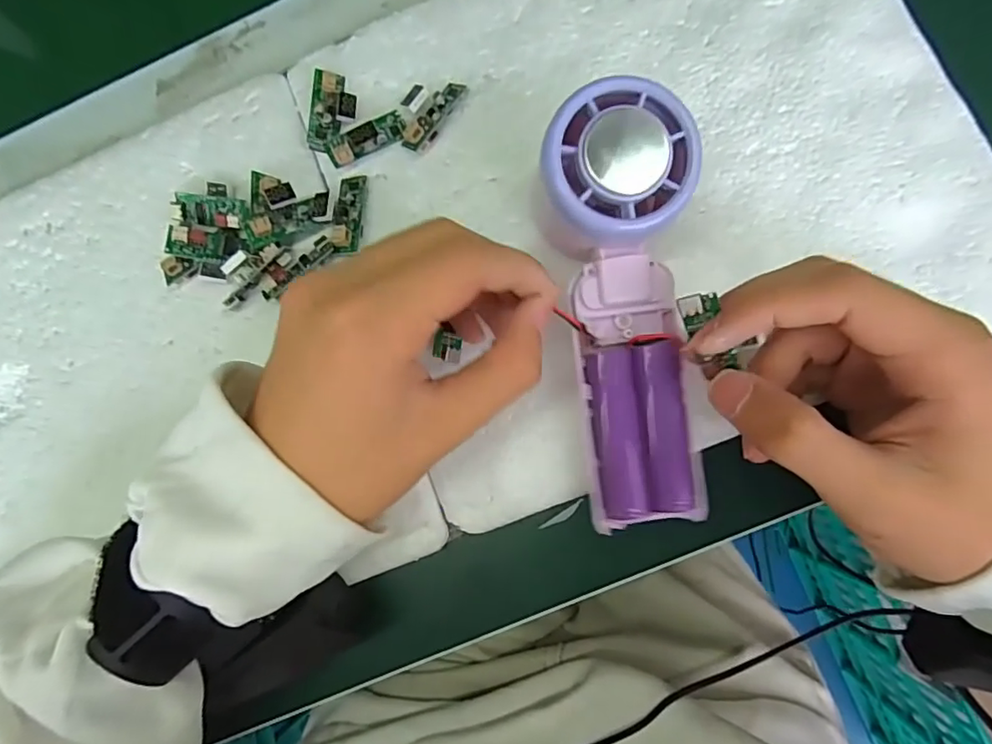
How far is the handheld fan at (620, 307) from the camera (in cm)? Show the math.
Endpoints: (608, 76), (675, 517)
Real size ≈ 17.4 cm
Apparent size = √((675 − 608)² + (517 − 76)²) = 446 px
Focal length ≈ 570 px
Distance = focal length × real size ÷ apparent size = 570 × 17.4 ÷ 446 = 22.2 cm
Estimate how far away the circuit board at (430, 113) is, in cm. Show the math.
Endpoints: (454, 83), (409, 149)
Real size ≈ 3.8 cm
Apparent size = √((454 − 409)² + (149 − 83)²) = 80 px
Distance = focal length × real size ÷ apparent size = 570 × 3.8 ÷ 80 = 27.1 cm
